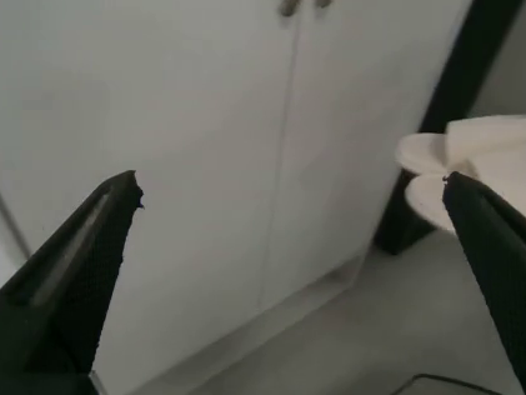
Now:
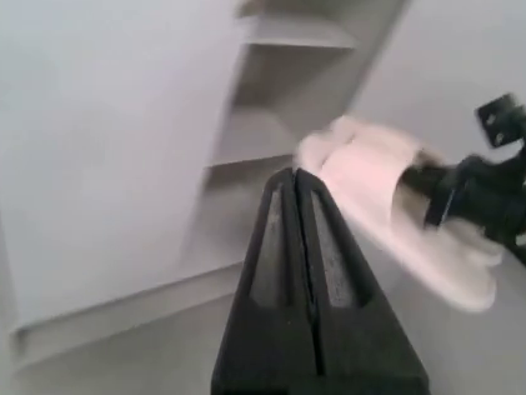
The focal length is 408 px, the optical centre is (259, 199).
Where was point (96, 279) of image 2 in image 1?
[179, 305]
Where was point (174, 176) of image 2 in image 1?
[250, 176]
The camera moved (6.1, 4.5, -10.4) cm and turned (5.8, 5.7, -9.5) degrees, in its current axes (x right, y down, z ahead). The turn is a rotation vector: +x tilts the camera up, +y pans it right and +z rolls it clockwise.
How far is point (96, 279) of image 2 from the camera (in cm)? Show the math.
Match in image 1: (179, 305)
Lens distortion: small
With the camera's turn undone = (179, 305) rotated by (-5.8, -5.7, 9.5) degrees = (112, 335)
Disparity in y = 335 - 279 = 56 px
Pixels from centre = 335 - 199 = 136 px
Depth = (focal length * move down - pixels from centre * move ahead) / disparity = (408 * 4.5 - 136 * (-10.4)) / 56 = (1836 - (-1414.4)) / 56 = 3250.4 / 56 = 58.0 cm
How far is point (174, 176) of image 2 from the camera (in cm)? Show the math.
Match in image 1: (250, 176)
Lens distortion: small
With the camera's turn undone = (250, 176) rotated by (-5.8, -5.7, 9.5) degrees = (210, 213)
Disparity in y = 213 - 176 = 37 px
Pixels from centre = 213 - 199 = 14 px
Depth = (focal length * move down - pixels from centre * move ahead) / disparity = (408 * 4.5 - 14 * (-10.4)) / 37 = (1836 - (-145.6)) / 37 = 1981.6 / 37 = 53.6 cm
